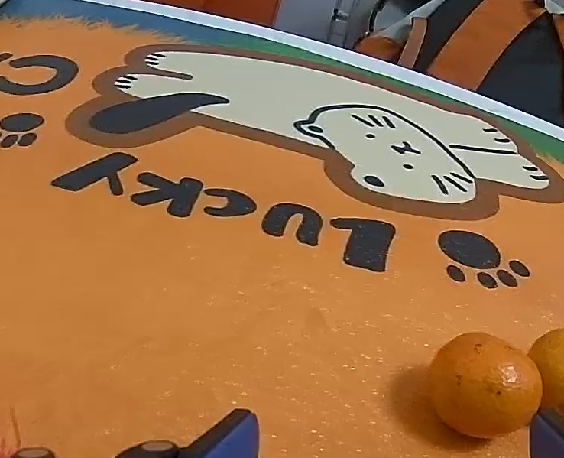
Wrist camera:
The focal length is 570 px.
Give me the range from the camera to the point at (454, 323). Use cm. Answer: About 25.3 centimeters.
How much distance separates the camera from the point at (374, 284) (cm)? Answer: About 26.4 centimeters.
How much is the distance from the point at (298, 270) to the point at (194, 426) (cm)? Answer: About 9.5 centimeters.
